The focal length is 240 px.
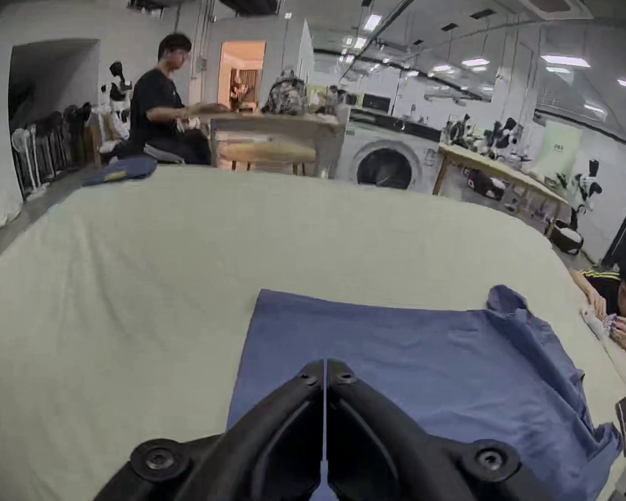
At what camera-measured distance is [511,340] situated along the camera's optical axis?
31.0cm

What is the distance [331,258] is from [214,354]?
276 millimetres

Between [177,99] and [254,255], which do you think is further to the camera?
[177,99]

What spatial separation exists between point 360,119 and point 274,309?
47.69 inches

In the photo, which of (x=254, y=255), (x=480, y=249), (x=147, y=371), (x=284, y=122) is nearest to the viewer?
(x=147, y=371)

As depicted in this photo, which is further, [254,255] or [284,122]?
[284,122]

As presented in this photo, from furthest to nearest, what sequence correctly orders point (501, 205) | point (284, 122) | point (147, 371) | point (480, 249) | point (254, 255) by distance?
point (501, 205), point (284, 122), point (480, 249), point (254, 255), point (147, 371)

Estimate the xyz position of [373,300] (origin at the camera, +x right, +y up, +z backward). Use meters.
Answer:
(0.101, -0.083, -0.378)

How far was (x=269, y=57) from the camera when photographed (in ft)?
14.78

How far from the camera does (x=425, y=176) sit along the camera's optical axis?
135.5 cm

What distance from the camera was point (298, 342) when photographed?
0.30 metres

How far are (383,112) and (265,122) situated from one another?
0.68m

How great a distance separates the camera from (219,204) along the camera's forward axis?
577mm

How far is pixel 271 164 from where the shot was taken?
142.2cm

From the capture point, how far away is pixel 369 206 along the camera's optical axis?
69.2 cm

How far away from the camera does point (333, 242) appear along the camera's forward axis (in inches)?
19.81

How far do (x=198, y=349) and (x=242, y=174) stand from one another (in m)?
0.67

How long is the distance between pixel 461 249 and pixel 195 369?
2.144 ft

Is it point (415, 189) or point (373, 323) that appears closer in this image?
point (373, 323)

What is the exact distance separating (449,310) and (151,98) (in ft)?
5.60

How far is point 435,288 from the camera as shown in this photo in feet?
1.39

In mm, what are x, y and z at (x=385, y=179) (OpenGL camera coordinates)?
(456, 447, -1404)

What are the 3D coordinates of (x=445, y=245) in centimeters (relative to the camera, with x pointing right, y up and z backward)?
(35.1, 1.4, -56.6)
